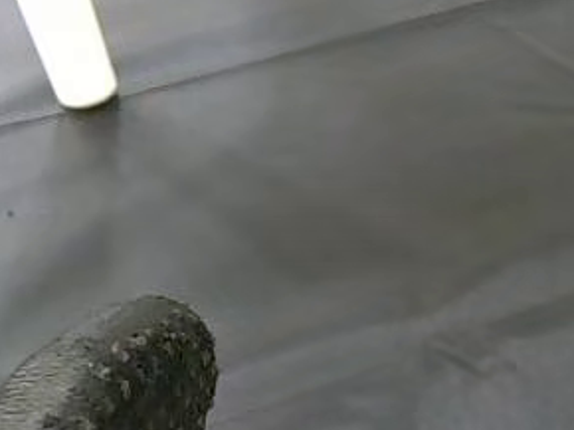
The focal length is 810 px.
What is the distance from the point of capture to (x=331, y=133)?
323 mm

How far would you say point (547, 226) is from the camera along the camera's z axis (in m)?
0.25

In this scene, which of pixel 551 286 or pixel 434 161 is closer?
pixel 551 286

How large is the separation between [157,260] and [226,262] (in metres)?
0.02

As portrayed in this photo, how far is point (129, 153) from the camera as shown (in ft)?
1.08

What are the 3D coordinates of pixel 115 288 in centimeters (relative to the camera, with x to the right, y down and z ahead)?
(-5.3, 2.3, 26.2)

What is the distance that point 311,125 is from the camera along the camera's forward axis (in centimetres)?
32.9

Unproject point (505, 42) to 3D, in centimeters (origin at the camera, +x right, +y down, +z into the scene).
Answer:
(10.3, -8.1, 37.1)

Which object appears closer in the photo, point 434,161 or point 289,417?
point 289,417

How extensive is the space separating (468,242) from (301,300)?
0.06 m

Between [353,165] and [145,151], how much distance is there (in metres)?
0.09

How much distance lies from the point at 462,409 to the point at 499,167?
11.5cm

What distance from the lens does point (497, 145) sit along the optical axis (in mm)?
300

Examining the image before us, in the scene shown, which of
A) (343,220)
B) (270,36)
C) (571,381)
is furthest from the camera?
(270,36)

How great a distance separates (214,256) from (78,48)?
134mm

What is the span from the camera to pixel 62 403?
7.3 cm

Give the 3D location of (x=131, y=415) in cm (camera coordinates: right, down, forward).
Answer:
(-1.5, 1.9, 7.9)

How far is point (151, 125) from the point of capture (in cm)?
34.8

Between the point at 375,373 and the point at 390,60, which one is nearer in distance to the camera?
the point at 375,373

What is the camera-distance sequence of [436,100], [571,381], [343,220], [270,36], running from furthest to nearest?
1. [270,36]
2. [436,100]
3. [343,220]
4. [571,381]

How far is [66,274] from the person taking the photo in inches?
10.69

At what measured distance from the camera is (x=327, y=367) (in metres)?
0.22

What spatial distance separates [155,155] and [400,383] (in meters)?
0.16
